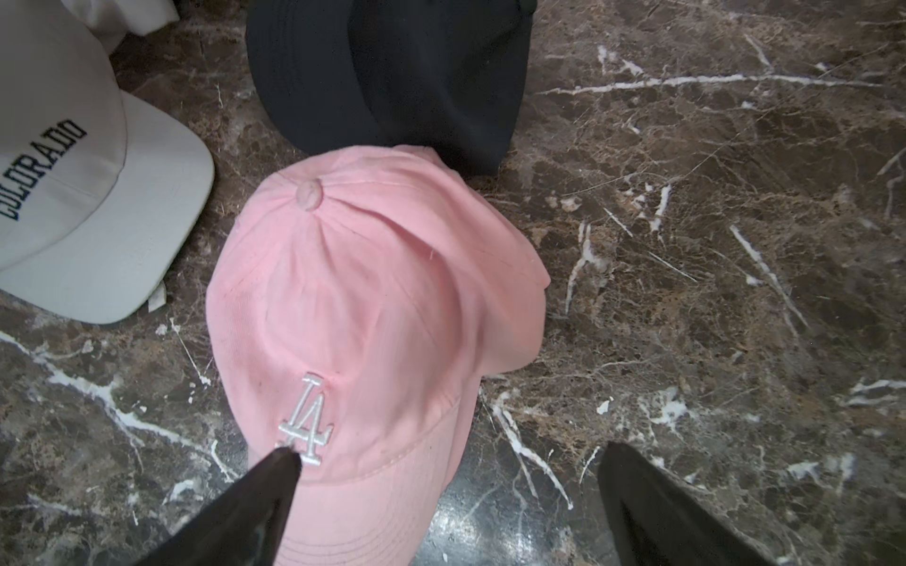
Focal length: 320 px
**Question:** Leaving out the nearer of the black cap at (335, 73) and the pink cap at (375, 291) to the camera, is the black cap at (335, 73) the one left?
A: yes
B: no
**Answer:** A

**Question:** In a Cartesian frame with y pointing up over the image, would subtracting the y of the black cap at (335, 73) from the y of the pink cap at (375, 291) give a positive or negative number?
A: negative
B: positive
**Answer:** A

